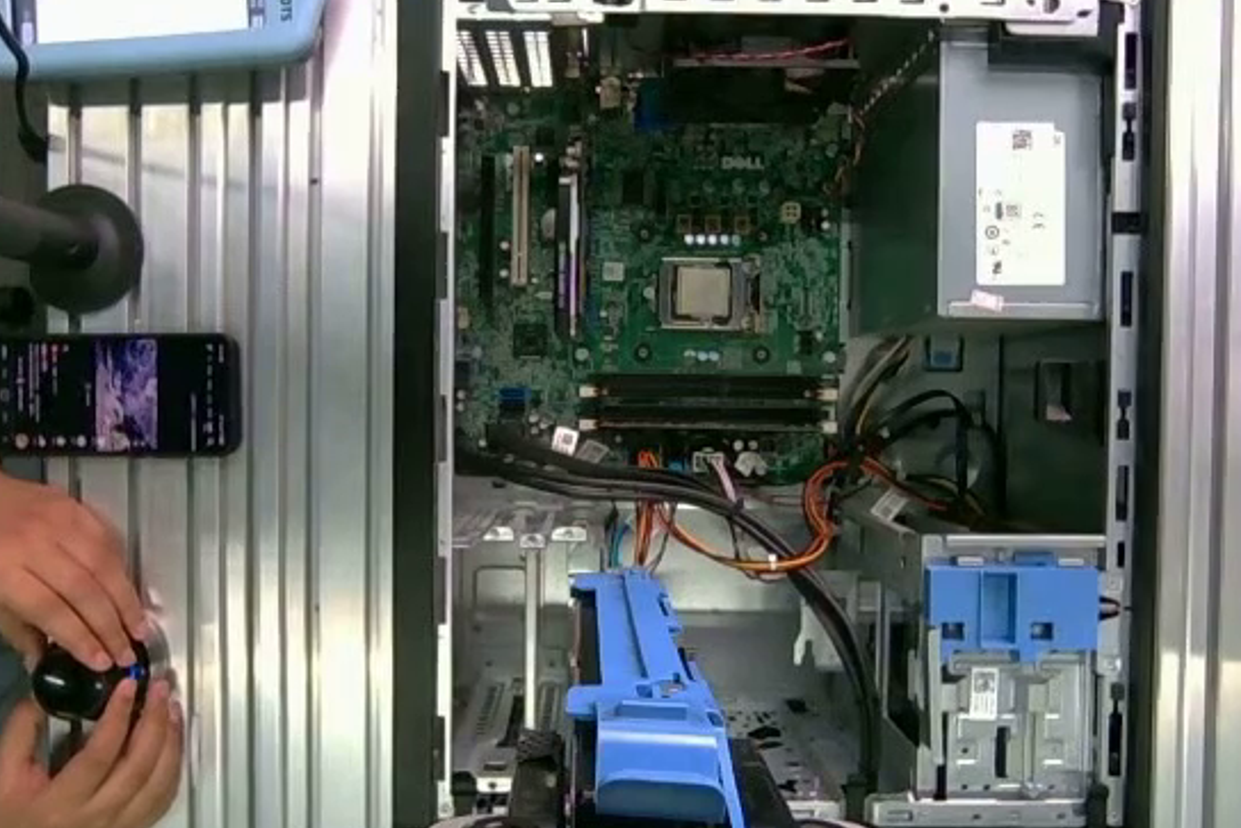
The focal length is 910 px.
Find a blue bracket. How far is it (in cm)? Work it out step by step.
Location: (664, 765)
Edge pixels: (596, 771), (728, 756)
Size in the image = √((728 - 596)² + (771 - 756)²) = 133 px
True size ≈ 1.9 cm
Distance from the camera = focal length · true size / size in the image = 910 · 1.9 / 133 = 13.0 cm
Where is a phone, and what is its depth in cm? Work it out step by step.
Location: (67, 393)
Edge pixels: (115, 336), (115, 455)
Size in the image = 455 - 336 = 119 px
True size ≈ 7.6 cm
Distance from the camera = focal length · true size / size in the image = 910 · 7.6 / 119 = 58.1 cm
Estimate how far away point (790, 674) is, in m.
0.59
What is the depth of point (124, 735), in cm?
55.1
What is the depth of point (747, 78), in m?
0.45
